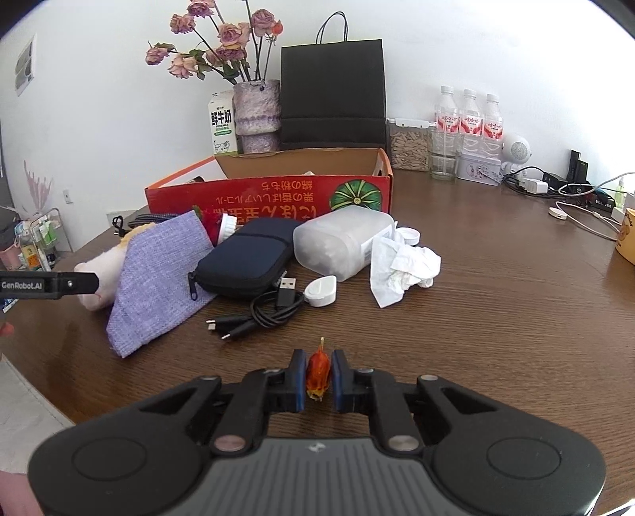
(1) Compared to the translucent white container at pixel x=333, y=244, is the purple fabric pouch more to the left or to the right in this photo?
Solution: left
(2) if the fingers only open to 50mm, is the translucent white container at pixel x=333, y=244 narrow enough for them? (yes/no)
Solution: no
